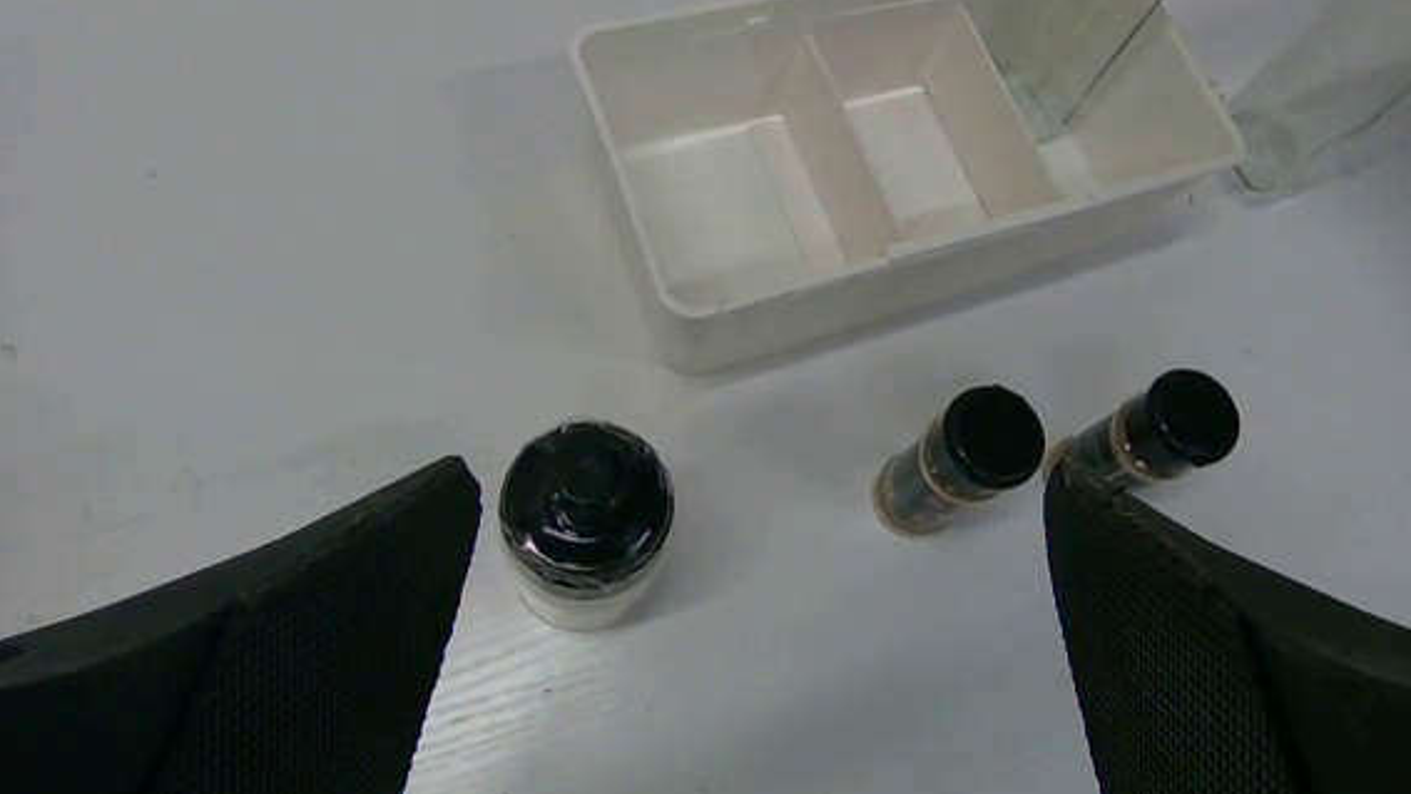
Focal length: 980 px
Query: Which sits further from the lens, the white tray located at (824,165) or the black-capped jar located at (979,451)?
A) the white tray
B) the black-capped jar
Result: A) the white tray
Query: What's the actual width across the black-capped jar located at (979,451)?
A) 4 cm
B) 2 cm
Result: A) 4 cm
